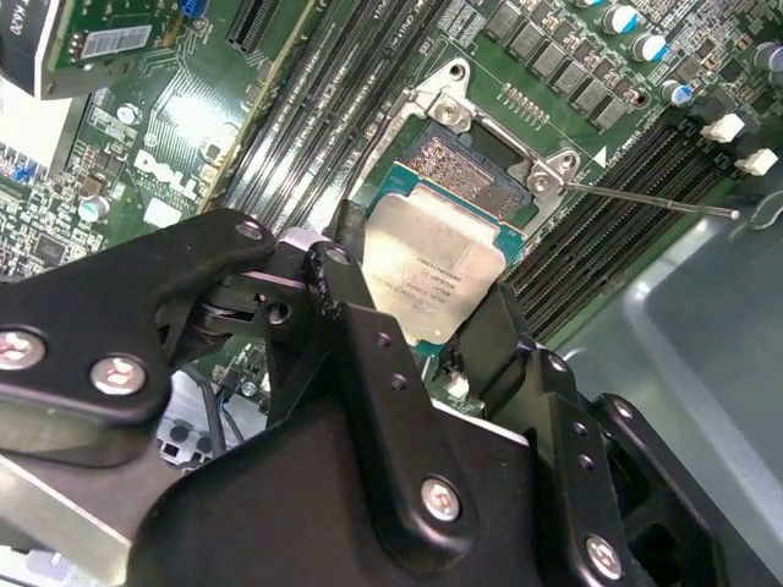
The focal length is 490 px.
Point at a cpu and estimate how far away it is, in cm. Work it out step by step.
Pixel: (434, 273)
Opposite edges: (367, 219), (481, 299)
Size in the image = sqrt((481 - 367)^2 + (299 - 219)^2) = 139 px
Real size ≈ 4.3 cm
Distance = focal length * real size / size in the image = 490 * 4.3 / 139 = 15.2 cm
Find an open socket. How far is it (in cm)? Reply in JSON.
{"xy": [471, 165], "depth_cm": 19.0}
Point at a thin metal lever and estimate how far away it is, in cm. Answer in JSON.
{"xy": [649, 199], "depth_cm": 15.0}
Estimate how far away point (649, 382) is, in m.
0.187
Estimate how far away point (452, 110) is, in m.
0.178
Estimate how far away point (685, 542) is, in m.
0.087
